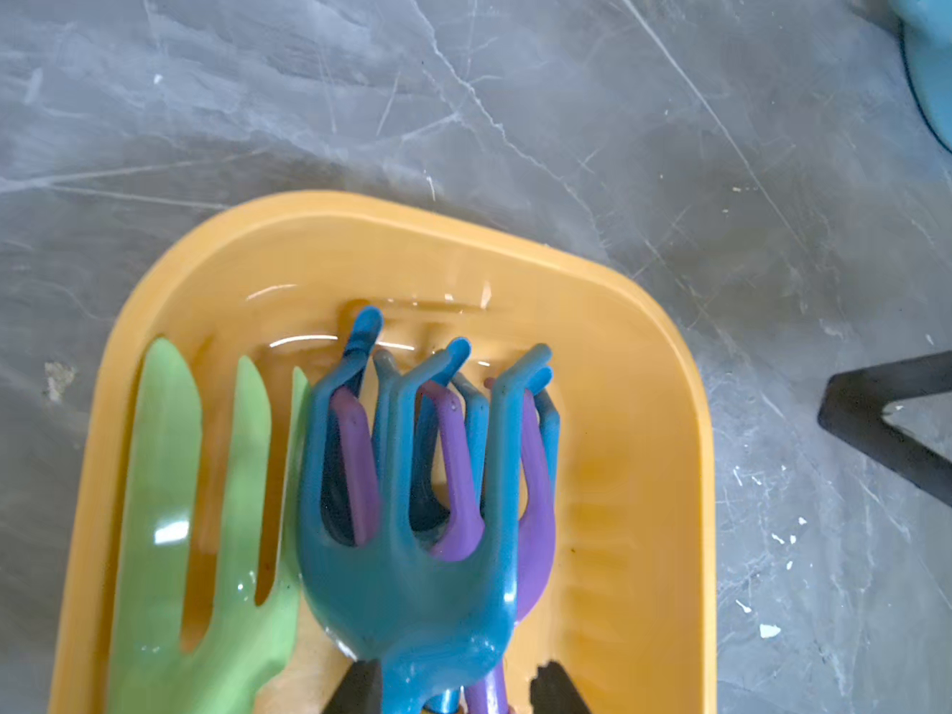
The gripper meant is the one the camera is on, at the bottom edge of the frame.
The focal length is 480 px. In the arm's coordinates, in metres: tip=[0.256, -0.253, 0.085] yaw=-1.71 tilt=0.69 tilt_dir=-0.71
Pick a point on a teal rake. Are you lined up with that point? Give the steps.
Teal rake: pixel (411, 587)
Where the gripper would land if lowered vertically: (411, 649)
Gap right in the image ≈ 0.001 m
Gap up in the image ≈ 0.012 m
Image right, in the arm's axes = (cos(yaw), sin(yaw)) = (cos(-1.71), sin(-1.71)) = (-0.139, -0.990)
Image up, in the arm's axes = (-sin(yaw), cos(yaw)) = (0.990, -0.139)
Move = gap right × image right + gap up × image up = 0.001 × (-0.139, -0.990) + 0.012 × (0.990, -0.139) = (0.012, -0.003) m
Goal = tip + move = (0.256, -0.253) + (0.012, -0.003) = (0.268, -0.256) m
Length of the move = √(0.012² + (-0.003)²) = 0.012 m
Lined up (within 0.02 m)? 0.012 < 0.02, so yes
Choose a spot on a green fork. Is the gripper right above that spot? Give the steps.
Green fork: pixel (172, 566)
Where the gripper would land if lowered vertically: (411, 649)
Gap right in the image ≈ -0.052 m
Gap up in the image ≈ 0.022 m
Image right, in the arm's axes = (cos(yaw), sin(yaw)) = (cos(-1.71), sin(-1.71)) = (-0.139, -0.990)
Image up, in the arm's axes = (-sin(yaw), cos(yaw)) = (0.990, -0.139)
Move = gap right × image right + gap up × image up = -0.052 × (-0.139, -0.990) + 0.022 × (0.990, -0.139) = (0.029, 0.048) m
Goal = tip + move = (0.256, -0.253) + (0.029, 0.048) = (0.285, -0.205) m
Length of the move = √(0.029² + 0.048²) = 0.056 m
Lined up (within 0.02 m)? 0.056 ≥ 0.02, so no
